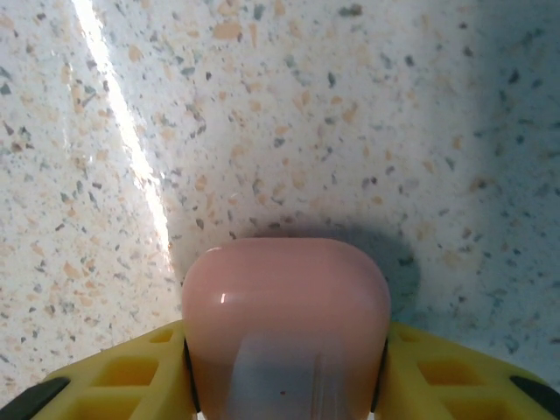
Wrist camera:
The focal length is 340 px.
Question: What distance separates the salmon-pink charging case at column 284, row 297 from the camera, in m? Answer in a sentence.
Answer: That's 0.06 m.

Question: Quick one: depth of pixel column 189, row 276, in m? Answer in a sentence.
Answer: That's 0.07 m.

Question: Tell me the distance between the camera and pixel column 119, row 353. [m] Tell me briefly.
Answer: Roughly 0.07 m from the viewpoint.

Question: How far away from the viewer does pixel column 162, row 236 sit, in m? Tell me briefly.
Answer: Roughly 0.09 m from the viewpoint.

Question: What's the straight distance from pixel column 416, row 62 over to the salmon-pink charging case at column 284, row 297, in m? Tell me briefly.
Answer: About 0.05 m.

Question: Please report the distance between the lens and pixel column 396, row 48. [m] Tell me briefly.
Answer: Approximately 0.07 m.

